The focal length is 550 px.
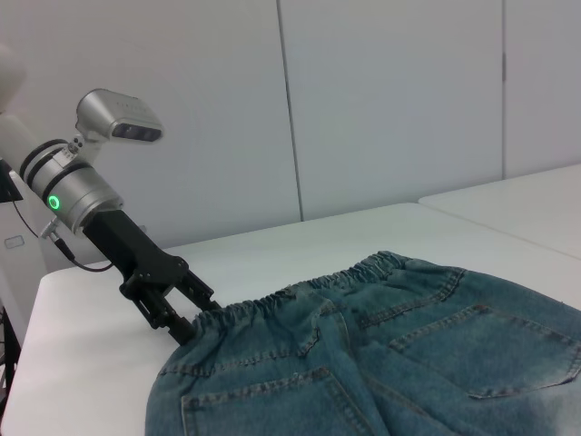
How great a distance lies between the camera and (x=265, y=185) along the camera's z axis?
873 millimetres

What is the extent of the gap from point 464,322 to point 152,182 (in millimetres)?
513

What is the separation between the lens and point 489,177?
1004 millimetres

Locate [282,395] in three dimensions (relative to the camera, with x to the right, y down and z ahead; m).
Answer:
(-0.010, 0.132, 0.412)

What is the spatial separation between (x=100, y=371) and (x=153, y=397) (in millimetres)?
94

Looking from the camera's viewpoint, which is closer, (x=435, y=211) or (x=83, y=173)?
(x=83, y=173)

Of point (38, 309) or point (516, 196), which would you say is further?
point (516, 196)

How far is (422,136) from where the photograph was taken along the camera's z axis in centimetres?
93.2

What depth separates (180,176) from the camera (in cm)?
82.8

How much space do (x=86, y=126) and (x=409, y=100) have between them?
0.557 meters

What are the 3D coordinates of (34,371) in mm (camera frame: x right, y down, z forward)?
(-238, 139, 505)

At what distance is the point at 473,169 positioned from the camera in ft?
3.236

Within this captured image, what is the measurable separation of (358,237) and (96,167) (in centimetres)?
38.6

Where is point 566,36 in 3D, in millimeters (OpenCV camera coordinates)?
(468, -316, 960)

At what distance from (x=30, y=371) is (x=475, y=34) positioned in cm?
79.4

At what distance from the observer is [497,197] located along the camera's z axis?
2.993 ft

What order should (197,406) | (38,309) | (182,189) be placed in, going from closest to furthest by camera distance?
1. (197,406)
2. (38,309)
3. (182,189)

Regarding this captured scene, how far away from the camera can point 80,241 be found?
2.663 ft

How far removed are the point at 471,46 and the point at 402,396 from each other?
69.1 cm

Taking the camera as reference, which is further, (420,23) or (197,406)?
(420,23)

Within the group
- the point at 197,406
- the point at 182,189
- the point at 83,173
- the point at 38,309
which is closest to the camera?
the point at 197,406

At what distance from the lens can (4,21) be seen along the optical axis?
693 millimetres

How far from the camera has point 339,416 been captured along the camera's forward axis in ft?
1.235
